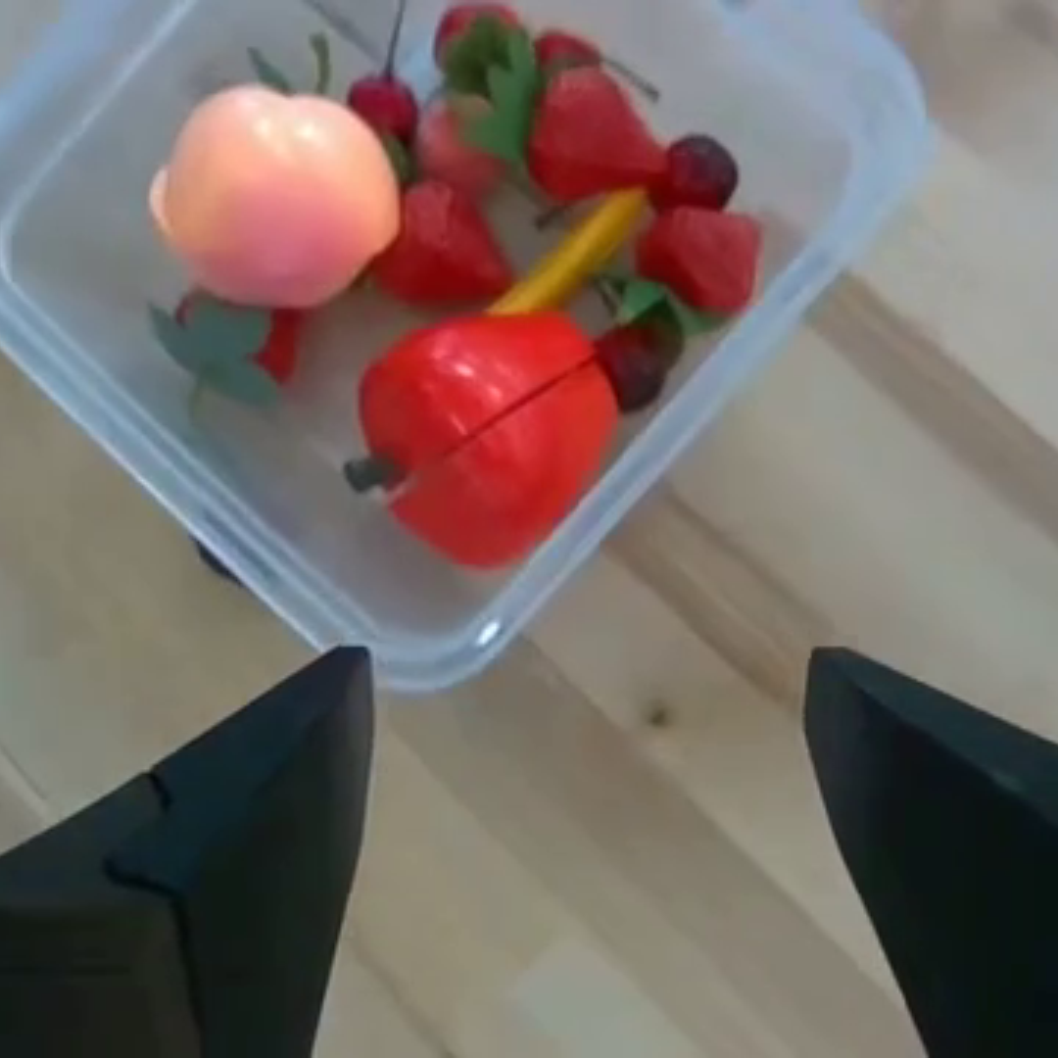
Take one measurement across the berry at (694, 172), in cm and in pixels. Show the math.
Physical size: about 1.9 cm
Edge pixels: (661, 174), (735, 170)
Apparent size = sqrt((735 - 661)^2 + (174 - 170)^2) = 74 px
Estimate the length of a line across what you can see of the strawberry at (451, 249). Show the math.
Physical size: about 2.8 cm
Edge pixels: (427, 303), (474, 201)
Apparent size = sqrt((474 - 427)^2 + (303 - 201)^2) = 112 px
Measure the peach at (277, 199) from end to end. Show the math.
Physical size: about 5.0 cm
Edge pixels: (191, 113), (353, 275)
Apparent size = sqrt((353 - 191)^2 + (275 - 113)^2) = 229 px
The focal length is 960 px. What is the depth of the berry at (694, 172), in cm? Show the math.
Depth = focal length * physical size / apparent size = 960 * 1.9 / 74 = 24.6 cm
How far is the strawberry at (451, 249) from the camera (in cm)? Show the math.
Depth = focal length * physical size / apparent size = 960 * 2.8 / 112 = 24.0 cm
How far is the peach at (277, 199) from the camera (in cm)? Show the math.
Depth = focal length * physical size / apparent size = 960 * 5.0 / 229 = 21.0 cm
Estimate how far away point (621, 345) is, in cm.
23.8
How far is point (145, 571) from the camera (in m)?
0.272
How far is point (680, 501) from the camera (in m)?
0.257
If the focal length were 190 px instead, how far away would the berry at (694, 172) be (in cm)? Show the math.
Depth = focal length * physical size / apparent size = 190 * 1.9 / 74 = 4.9 cm
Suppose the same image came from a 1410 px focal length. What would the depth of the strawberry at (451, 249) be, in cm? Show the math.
Depth = focal length * physical size / apparent size = 1410 * 2.8 / 112 = 35.2 cm
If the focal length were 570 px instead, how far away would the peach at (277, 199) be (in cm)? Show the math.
Depth = focal length * physical size / apparent size = 570 * 5.0 / 229 = 12.4 cm
